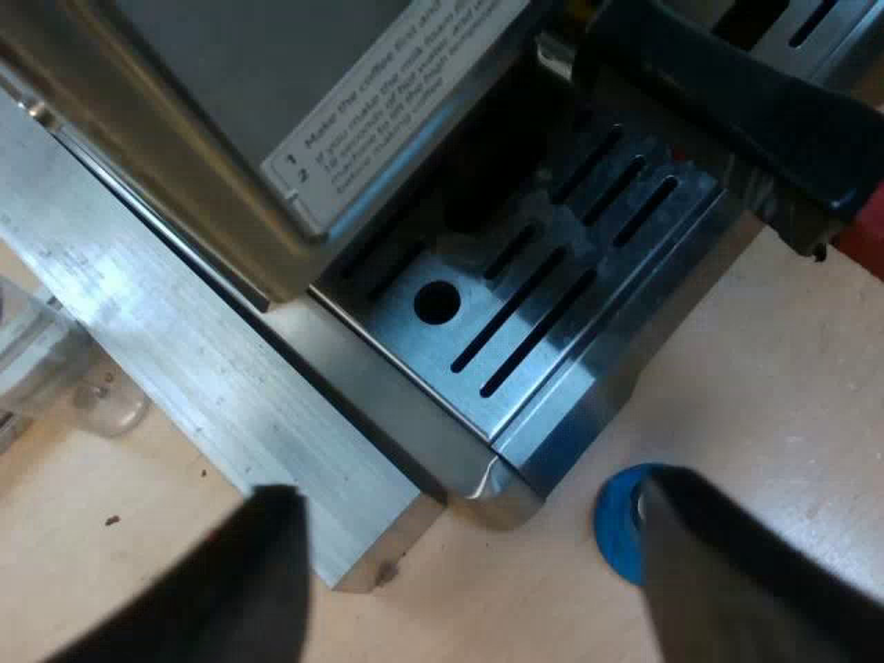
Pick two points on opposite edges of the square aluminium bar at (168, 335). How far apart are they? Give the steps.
Actual size ≈ 4.9 cm
Edges: (131, 374), (212, 290)
Size in pixels = √((212 - 131)² + (374 - 290)²) = 117 px
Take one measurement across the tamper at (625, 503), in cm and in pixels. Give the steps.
Actual size ≈ 4.2 cm
Edges: (614, 570), (631, 467)
Size in pixels = √((631 - 614)² + (570 - 467)²) = 104 px
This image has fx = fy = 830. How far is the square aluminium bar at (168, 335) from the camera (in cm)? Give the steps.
Depth = focal length · actual size / size in pixels = 830 · 4.9 / 117 = 34.8 cm
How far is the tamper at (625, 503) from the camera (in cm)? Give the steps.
Depth = focal length · actual size / size in pixels = 830 · 4.2 / 104 = 33.5 cm
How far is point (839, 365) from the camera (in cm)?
35.5
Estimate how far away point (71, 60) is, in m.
0.090
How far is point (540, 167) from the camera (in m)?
0.344
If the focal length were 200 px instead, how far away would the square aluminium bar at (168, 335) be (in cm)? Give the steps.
Depth = focal length · actual size / size in pixels = 200 · 4.9 / 117 = 8.4 cm
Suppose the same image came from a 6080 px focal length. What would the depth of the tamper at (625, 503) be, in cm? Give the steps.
Depth = focal length · actual size / size in pixels = 6080 · 4.2 / 104 = 245.5 cm
